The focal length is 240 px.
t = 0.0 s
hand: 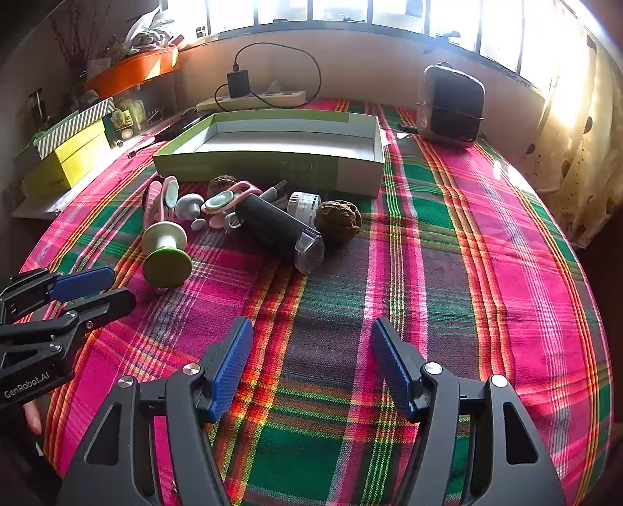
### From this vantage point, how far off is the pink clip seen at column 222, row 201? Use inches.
Around 6.5 inches.

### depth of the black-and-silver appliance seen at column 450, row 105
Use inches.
Around 10.2 inches.

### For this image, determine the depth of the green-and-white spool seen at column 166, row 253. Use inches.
Around 4.8 inches.

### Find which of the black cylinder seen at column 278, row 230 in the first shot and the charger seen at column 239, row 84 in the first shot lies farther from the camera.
The charger.

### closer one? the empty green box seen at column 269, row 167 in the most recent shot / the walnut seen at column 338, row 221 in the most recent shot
The walnut.

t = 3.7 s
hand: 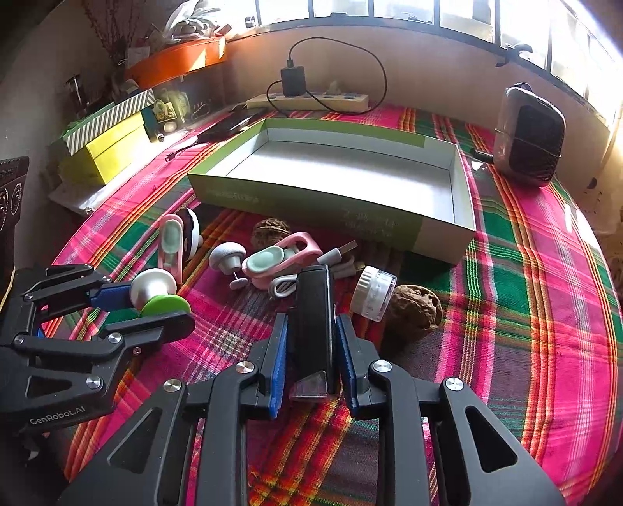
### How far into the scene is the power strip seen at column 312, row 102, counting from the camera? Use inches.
Around 15.5 inches.

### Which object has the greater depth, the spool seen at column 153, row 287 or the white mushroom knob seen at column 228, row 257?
The white mushroom knob.

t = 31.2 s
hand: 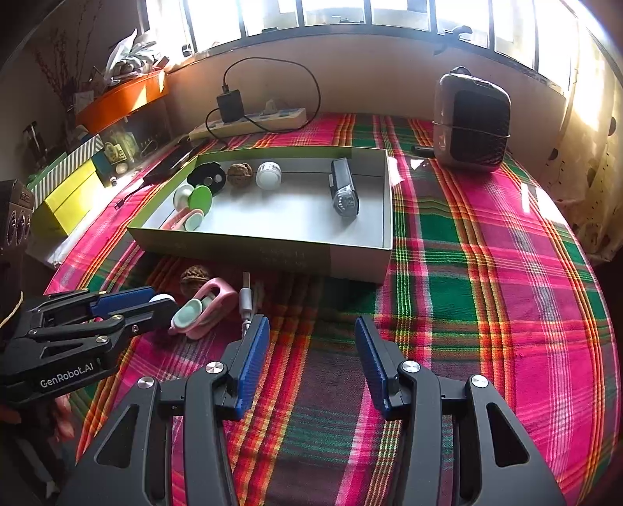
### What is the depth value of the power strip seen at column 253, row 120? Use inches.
Around 15.9 inches.

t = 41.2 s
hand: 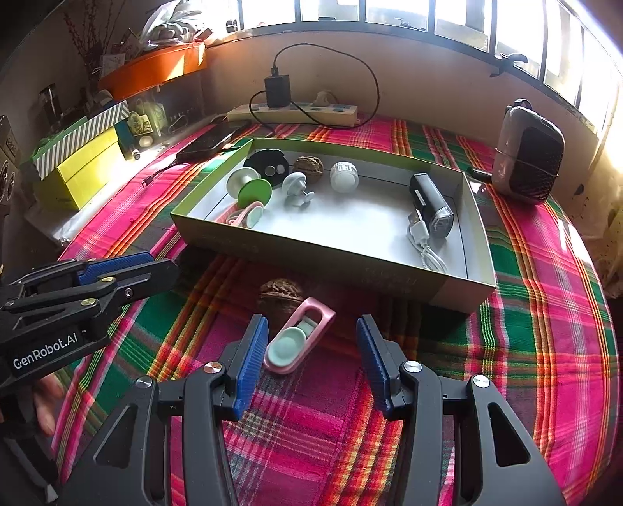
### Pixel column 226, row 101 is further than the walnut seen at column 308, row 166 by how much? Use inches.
Around 10.6 inches.

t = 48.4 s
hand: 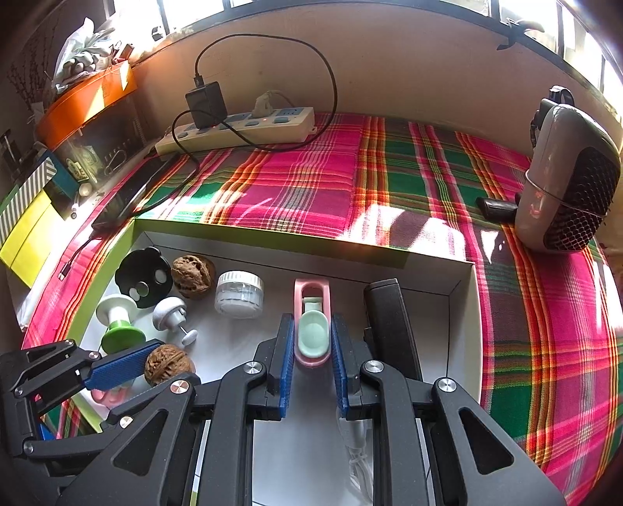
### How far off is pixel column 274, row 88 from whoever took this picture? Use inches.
Around 12.5 inches.

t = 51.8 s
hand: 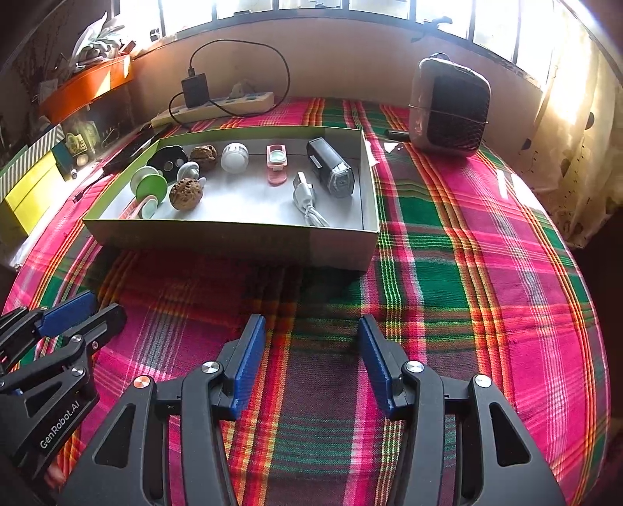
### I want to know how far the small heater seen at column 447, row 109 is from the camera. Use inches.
Around 8.3 inches.

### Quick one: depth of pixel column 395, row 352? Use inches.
Around 3.4 inches.

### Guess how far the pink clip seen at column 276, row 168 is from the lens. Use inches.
Around 7.8 inches.

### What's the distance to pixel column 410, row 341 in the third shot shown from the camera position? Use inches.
Around 5.2 inches.

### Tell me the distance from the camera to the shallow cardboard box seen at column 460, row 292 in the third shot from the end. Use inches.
Around 5.1 inches.

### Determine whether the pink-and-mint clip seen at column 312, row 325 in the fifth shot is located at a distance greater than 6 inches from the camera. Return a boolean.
False

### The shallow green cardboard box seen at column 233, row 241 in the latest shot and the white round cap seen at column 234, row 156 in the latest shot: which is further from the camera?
The white round cap.

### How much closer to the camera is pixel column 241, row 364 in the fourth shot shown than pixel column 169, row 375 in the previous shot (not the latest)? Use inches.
0.9 inches.

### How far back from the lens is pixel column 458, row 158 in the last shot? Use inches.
Around 10.7 inches.

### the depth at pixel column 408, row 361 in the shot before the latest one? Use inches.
Around 3.5 inches.

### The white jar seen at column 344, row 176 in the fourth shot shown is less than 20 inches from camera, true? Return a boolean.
True

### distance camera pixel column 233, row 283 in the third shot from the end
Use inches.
Around 6.6 inches.

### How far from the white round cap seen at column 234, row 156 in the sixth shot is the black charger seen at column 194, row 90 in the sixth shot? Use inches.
Around 12.1 inches.

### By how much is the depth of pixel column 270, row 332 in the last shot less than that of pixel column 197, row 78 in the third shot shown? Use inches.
11.9 inches.

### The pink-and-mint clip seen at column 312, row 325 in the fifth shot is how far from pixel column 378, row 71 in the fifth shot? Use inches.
Around 14.1 inches.

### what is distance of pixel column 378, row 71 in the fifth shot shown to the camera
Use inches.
Around 10.3 inches.

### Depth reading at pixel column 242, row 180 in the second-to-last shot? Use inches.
Around 9.1 inches.

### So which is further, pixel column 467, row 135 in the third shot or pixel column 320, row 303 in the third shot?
Pixel column 467, row 135 in the third shot.

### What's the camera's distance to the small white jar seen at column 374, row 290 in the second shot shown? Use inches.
Around 4.6 inches.

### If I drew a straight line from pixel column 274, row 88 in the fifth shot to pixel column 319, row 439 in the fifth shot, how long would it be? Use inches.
Around 17.3 inches.

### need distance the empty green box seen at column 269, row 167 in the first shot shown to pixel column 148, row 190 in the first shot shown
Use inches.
Around 4.3 inches.

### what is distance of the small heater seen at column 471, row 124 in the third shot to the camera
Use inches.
Around 8.2 inches.

